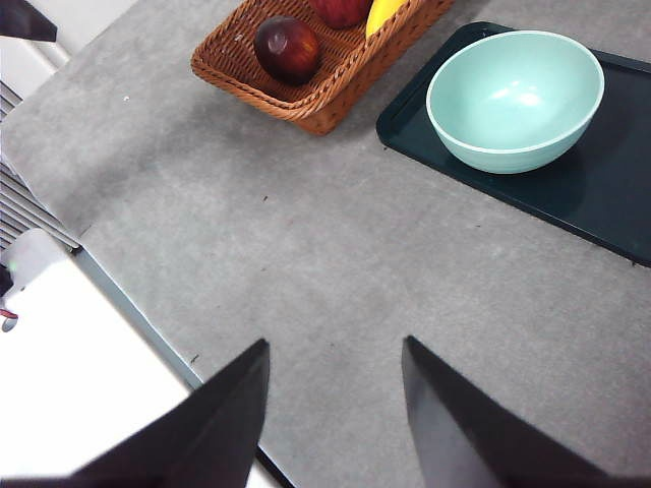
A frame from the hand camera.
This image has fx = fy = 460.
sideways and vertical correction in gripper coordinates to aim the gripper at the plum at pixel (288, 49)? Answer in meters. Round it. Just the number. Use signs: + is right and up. (-0.04, 0.09)
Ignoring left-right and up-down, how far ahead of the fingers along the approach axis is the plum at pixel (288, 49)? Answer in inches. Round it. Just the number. 15
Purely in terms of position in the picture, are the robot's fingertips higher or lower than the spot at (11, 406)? higher
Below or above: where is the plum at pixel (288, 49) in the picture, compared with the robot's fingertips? above
